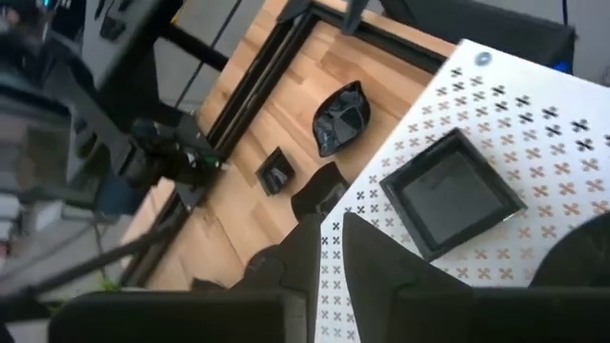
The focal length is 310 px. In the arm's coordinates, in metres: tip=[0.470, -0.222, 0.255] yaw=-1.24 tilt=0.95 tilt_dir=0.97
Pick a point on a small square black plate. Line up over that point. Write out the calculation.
Small square black plate: pixel (450, 194)
Where the gripper would land: (432, 251)
Offset right in the picture ≈ 0.015 m
Offset up in the picture ≈ 0.034 m
Picture right, in the arm's axes = (cos(yaw), sin(yaw)) = (cos(-1.24), sin(-1.24)) = (0.325, -0.946)
Picture up, in the arm's axes = (-sin(yaw), cos(yaw)) = (0.946, 0.325)
Move = offset right × picture right + offset up × picture up = 0.015 × (0.325, -0.946) + 0.034 × (0.946, 0.325) = (0.037, -0.003) m
Target = tip + move = (0.470, -0.222) + (0.037, -0.003) = (0.507, -0.225) m
Length of the move = √(0.037² + (-0.003)²) = 0.037 m
Lined up to begin with (within 0.02 m)? 0.037 ≥ 0.02, so no
